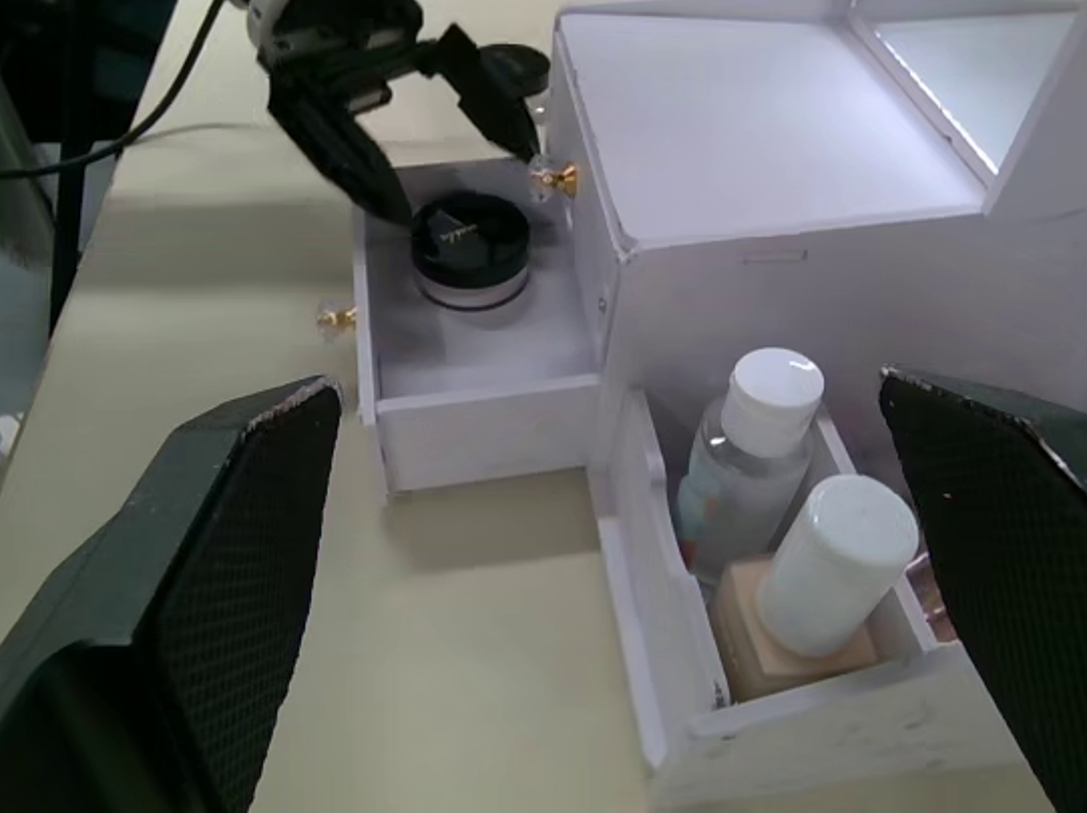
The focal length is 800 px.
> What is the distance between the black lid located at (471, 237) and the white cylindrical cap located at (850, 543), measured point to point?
22.1 cm.
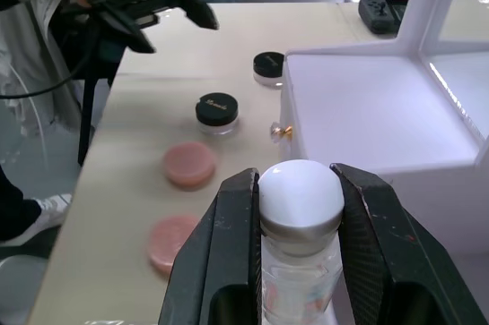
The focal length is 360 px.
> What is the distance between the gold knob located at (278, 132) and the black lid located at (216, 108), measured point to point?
14.1 cm.
